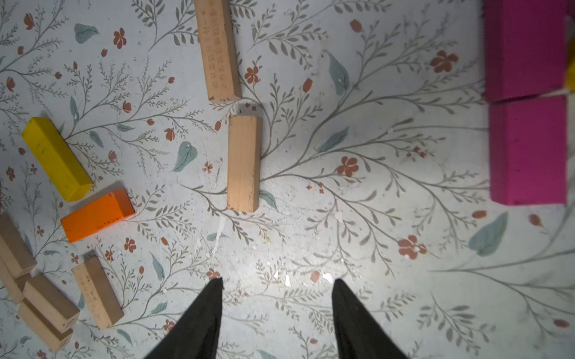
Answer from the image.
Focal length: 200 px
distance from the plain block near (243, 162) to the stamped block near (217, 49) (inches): 3.4
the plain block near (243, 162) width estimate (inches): 1.1
